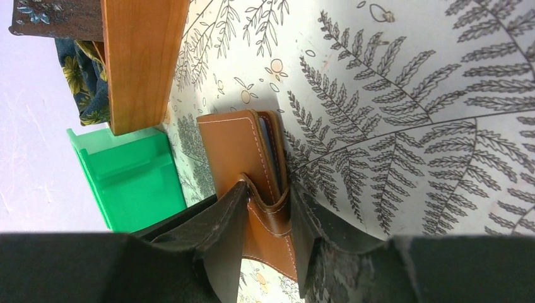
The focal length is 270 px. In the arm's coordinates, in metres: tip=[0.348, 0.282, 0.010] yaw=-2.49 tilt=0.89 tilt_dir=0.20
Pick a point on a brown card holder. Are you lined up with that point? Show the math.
Brown card holder: at (238, 154)
Where the gripper would land if lowered vertically: (268, 188)
Offset right in the picture ≈ -0.022 m
Offset up in the picture ≈ 0.013 m
Picture right, in the arm's axes = (cos(yaw), sin(yaw)) = (cos(-2.49), sin(-2.49)) = (-0.795, -0.606)
Picture up, in the arm's axes = (-sin(yaw), cos(yaw)) = (0.606, -0.795)
Move = offset right · picture right + offset up · picture up = -0.022 · (-0.795, -0.606) + 0.013 · (0.606, -0.795) = (0.025, 0.003) m
Target = tip + move = (0.348, 0.282) + (0.025, 0.003) = (0.373, 0.285) m
Length of the move = √(0.025² + 0.003²) = 0.025 m
Lined up (within 0.02 m)? 0.025 ≥ 0.02, so no
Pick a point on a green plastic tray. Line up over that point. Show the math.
Green plastic tray: at (127, 163)
Where the gripper would land if lowered vertically: (268, 188)
Offset right in the picture ≈ -0.168 m
Offset up in the picture ≈ -0.048 m (measured in the arm's xy plane; from this camera angle, the point appears above the landing spot)
Picture right, in the arm's axes = (cos(yaw), sin(yaw)) = (cos(-2.49), sin(-2.49)) = (-0.795, -0.606)
Picture up, in the arm's axes = (-sin(yaw), cos(yaw)) = (0.606, -0.795)
Move = offset right · picture right + offset up · picture up = -0.168 · (-0.795, -0.606) + (-0.048) · (0.606, -0.795) = (0.104, 0.140) m
Target = tip + move = (0.348, 0.282) + (0.104, 0.140) = (0.452, 0.422) m
Length of the move = √(0.104² + 0.140²) = 0.174 m
Lined up before moving (within 0.02 m)? 0.174 ≥ 0.02, so no
